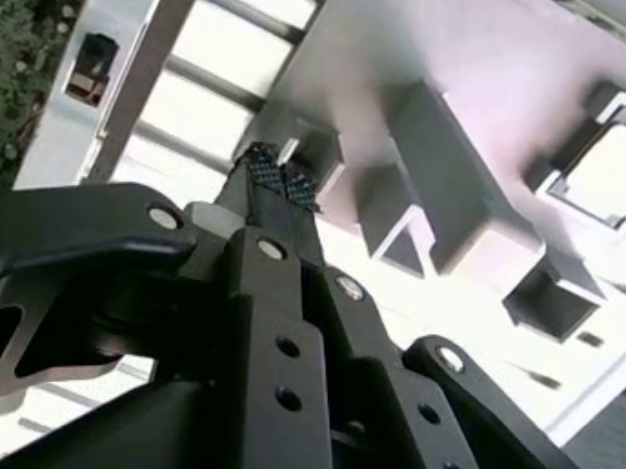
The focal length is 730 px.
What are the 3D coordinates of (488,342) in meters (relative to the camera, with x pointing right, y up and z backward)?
(0.108, -0.068, -0.471)

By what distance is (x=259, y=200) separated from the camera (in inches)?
5.72

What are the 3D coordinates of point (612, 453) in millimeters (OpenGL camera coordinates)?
(682, -507, -1757)

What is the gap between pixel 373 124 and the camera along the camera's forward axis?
15.02 inches

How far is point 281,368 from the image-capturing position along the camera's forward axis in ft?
0.290

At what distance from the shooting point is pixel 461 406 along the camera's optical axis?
112 millimetres

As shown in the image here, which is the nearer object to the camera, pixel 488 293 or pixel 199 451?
pixel 199 451

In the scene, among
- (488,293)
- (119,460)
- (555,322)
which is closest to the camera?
(119,460)

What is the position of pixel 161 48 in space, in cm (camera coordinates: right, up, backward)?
(-7.2, 8.9, -33.8)

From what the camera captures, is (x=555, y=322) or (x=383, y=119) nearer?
(x=383, y=119)

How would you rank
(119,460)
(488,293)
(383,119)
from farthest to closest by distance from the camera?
1. (383,119)
2. (488,293)
3. (119,460)

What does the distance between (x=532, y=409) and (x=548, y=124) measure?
0.210 metres

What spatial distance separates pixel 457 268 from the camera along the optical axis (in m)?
0.260

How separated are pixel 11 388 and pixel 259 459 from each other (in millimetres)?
43

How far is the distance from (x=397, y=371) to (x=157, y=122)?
0.298m

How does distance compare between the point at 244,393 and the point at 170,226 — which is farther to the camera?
the point at 170,226

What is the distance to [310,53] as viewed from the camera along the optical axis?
1.182ft

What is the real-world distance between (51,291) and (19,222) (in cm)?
1.0

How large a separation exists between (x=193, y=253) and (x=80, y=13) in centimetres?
9.5

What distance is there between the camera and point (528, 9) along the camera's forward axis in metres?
0.358

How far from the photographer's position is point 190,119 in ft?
1.234

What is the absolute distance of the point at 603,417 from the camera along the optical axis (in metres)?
1.701

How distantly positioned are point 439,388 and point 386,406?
14mm
